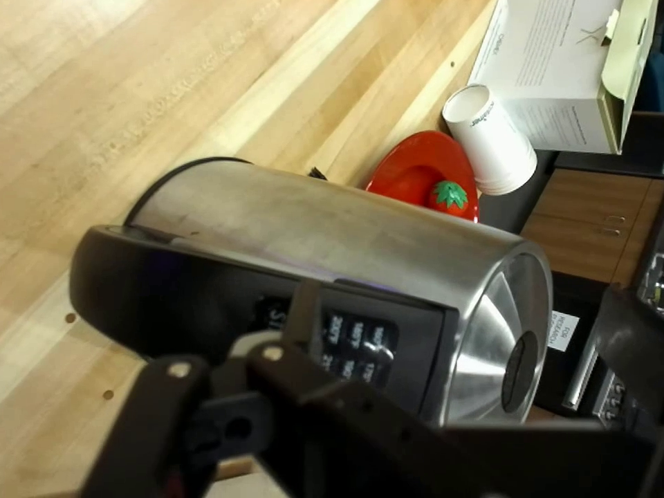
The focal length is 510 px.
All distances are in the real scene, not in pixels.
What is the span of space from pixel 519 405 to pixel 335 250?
0.113 m

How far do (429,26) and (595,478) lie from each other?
20.30 inches

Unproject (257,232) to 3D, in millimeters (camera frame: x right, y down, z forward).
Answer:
(-37, -8, 256)

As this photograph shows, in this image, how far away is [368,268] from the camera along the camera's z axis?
0.215 meters

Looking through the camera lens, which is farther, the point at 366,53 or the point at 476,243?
the point at 366,53

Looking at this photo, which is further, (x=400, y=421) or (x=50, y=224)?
(x=50, y=224)

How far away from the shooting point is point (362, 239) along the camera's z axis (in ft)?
0.748

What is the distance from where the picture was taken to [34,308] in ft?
0.966

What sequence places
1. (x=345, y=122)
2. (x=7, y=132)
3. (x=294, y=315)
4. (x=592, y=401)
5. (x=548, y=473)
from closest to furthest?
(x=548, y=473), (x=294, y=315), (x=7, y=132), (x=345, y=122), (x=592, y=401)

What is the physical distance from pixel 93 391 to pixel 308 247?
7.45 inches

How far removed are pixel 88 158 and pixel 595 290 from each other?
132.98 inches

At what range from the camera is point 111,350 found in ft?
1.091

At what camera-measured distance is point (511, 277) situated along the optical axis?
0.692ft

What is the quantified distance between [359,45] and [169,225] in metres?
0.252

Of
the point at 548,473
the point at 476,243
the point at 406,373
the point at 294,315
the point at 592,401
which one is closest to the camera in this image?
the point at 548,473

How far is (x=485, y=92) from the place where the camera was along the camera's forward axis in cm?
54.7

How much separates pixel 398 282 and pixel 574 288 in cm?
337.1

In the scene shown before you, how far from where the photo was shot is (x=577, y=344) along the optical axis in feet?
9.625

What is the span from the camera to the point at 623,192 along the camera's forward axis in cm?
354.6

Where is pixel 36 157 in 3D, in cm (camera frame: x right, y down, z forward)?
(-15.3, -4.8, 27.7)

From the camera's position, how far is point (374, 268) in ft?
0.702

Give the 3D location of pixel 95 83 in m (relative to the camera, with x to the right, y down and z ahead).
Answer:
(-0.130, -0.091, 0.290)

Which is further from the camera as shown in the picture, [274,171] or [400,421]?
[274,171]
